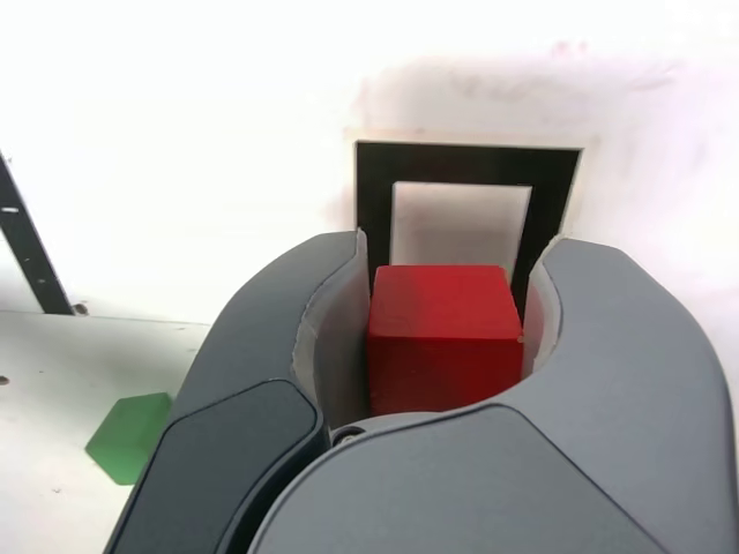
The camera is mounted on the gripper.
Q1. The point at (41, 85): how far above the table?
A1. It's 0.0 cm up.

